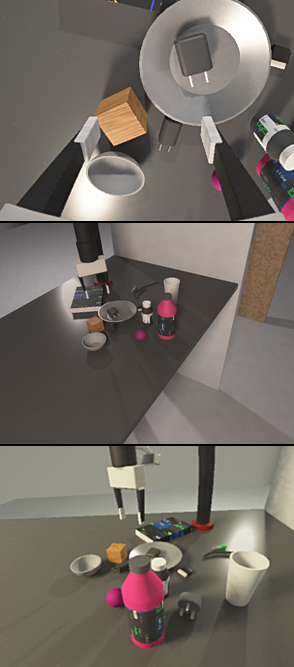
<question>Estimate the true distance between the charger at (194, 55) and the surface at (118, 199). Report lengths in cm.</question>
<answer>28.6</answer>
<question>Is distance camera to the block at (122, 116) smaller than 10 centimeters?</question>
<answer>no</answer>
<question>Compare the depth of the surface at (107, 67) and the charger at (194, 55); which is closer to the camera?</question>
<answer>charger at (194, 55)</answer>
